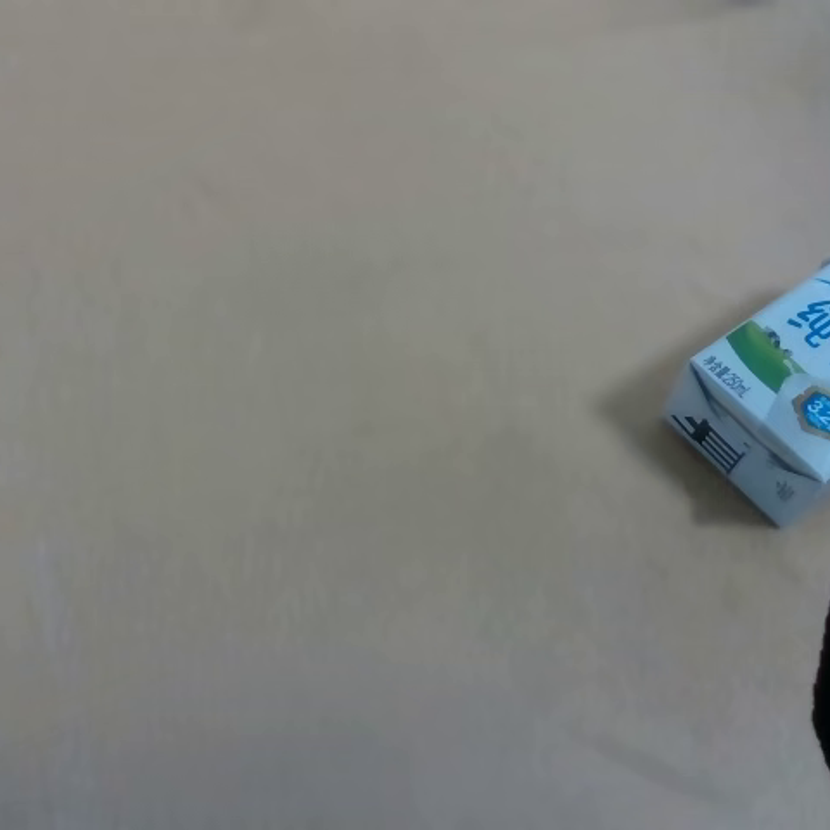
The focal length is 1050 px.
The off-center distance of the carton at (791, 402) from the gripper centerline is one hundred fifty-three millimetres to the right.
